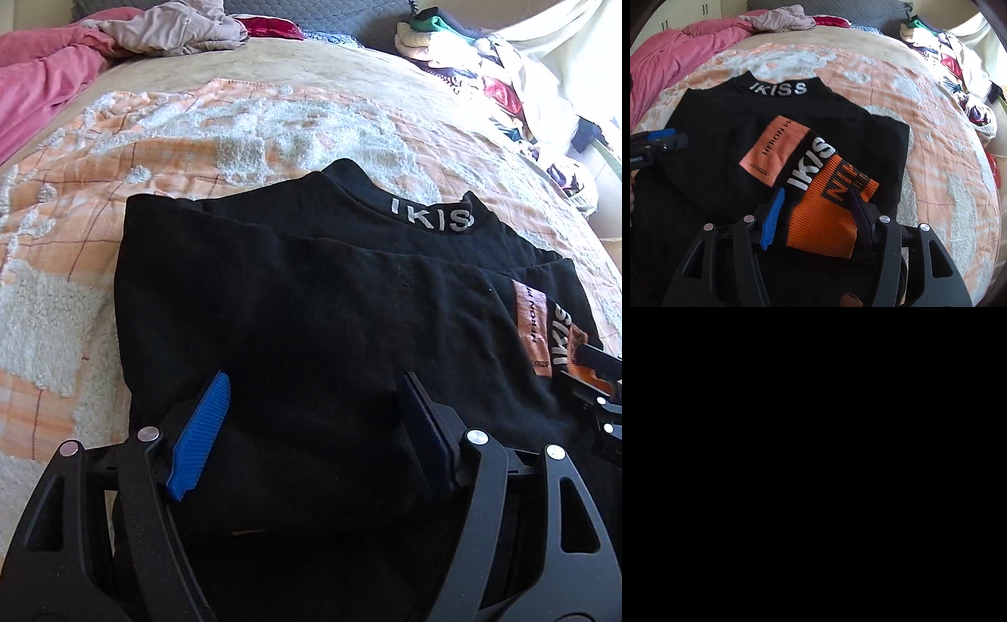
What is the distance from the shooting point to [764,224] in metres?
0.07

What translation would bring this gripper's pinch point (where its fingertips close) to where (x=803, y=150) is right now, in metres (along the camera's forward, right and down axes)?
(0.005, -0.014, -0.041)

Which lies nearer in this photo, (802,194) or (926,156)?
(802,194)

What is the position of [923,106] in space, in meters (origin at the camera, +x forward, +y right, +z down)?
(0.227, 0.217, -0.099)

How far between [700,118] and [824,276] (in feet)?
0.78

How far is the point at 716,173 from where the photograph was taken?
0.12 meters

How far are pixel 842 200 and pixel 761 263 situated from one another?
85 mm

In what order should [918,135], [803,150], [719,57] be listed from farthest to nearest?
[719,57], [918,135], [803,150]

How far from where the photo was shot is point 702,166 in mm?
116

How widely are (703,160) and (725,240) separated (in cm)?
10.4

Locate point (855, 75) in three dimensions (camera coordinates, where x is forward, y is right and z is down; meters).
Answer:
(0.277, 0.084, -0.176)

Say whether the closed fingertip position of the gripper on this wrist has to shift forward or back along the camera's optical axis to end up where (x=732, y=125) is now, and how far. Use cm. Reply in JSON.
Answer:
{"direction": "forward", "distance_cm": 2.1}

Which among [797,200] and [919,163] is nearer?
[797,200]

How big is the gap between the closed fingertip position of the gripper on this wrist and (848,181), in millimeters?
31

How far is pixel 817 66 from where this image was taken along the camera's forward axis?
28.7 cm

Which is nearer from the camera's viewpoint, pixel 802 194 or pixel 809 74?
pixel 802 194

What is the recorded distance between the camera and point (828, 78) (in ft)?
0.84

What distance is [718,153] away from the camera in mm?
126

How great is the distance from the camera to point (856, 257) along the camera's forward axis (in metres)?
0.09

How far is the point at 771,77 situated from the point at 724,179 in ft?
0.73

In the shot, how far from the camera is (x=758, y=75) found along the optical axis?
0.26 m

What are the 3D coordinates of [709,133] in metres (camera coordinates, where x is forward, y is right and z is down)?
(0.140, -0.134, -0.026)

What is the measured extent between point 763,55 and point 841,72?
0.24 m

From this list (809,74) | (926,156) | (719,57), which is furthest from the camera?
(719,57)

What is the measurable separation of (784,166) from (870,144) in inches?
3.53

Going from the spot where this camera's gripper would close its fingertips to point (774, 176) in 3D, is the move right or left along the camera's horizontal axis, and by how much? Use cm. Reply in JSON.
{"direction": "left", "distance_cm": 3.8}

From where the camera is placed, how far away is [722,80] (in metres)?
0.25
